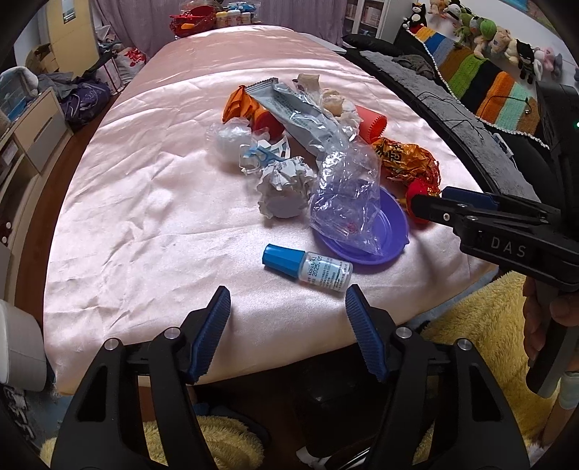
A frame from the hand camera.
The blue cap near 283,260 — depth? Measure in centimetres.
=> 13.8cm
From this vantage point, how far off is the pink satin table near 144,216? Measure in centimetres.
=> 16.0cm
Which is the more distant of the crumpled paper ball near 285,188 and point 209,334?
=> the crumpled paper ball near 285,188
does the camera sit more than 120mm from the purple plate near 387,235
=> yes
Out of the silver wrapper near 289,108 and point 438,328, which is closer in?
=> the silver wrapper near 289,108
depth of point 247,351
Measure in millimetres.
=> 123mm
